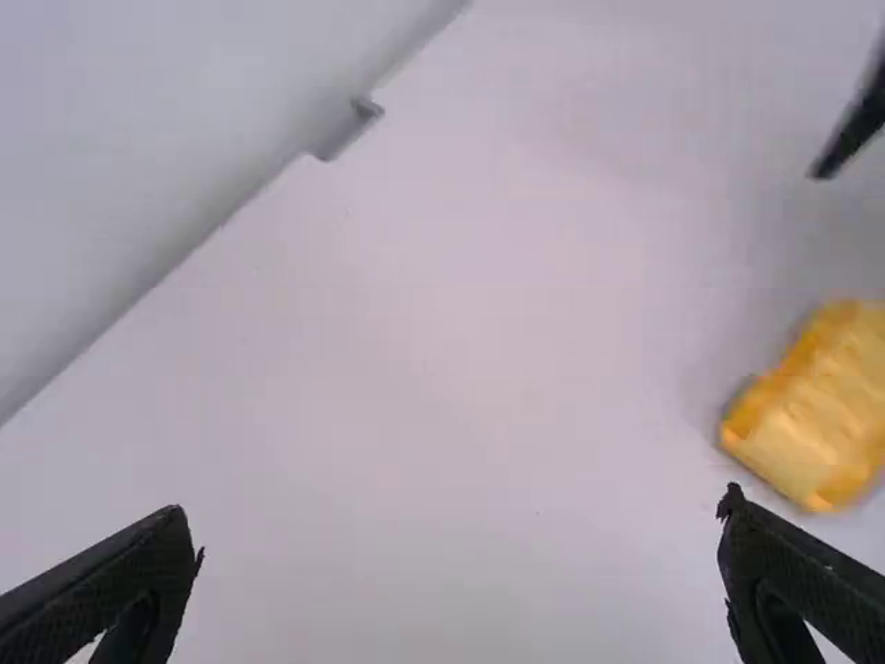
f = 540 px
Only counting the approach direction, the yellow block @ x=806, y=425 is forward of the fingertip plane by 11 centimeters.
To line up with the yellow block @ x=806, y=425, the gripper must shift right.
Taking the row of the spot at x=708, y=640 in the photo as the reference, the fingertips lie above it.
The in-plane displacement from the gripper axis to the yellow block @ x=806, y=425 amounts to 14 centimeters to the right and 6 centimeters down.
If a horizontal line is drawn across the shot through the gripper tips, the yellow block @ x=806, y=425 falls above it.
